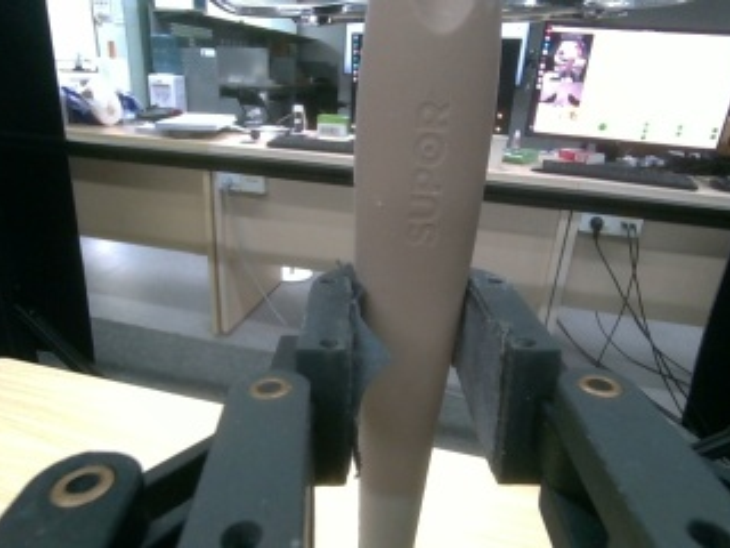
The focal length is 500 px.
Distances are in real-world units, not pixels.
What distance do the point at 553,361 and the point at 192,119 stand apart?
1884 millimetres

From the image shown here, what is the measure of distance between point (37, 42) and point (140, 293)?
118.8 centimetres

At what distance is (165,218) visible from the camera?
1732 millimetres

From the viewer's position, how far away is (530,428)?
7.8cm

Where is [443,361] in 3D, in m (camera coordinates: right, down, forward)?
(0.017, 0.019, 0.109)

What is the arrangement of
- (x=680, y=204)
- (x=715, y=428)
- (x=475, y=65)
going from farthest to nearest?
1. (x=715, y=428)
2. (x=680, y=204)
3. (x=475, y=65)

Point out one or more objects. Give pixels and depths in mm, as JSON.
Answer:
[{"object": "handle", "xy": [416, 261], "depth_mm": 93}]

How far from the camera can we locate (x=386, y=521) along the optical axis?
5.40 inches

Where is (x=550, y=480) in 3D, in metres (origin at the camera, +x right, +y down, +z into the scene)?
(0.028, 0.031, 0.074)

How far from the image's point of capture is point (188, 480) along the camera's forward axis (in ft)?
0.218

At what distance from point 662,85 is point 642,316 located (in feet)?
2.240

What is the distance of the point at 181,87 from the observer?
3.649 meters

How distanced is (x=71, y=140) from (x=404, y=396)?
138.6 centimetres

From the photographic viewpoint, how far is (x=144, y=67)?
11.945 ft

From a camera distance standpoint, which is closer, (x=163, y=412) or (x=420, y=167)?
(x=420, y=167)

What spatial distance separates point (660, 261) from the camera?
1367mm

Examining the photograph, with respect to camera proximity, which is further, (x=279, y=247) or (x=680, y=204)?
(x=279, y=247)

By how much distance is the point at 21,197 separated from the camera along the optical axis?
4.328ft
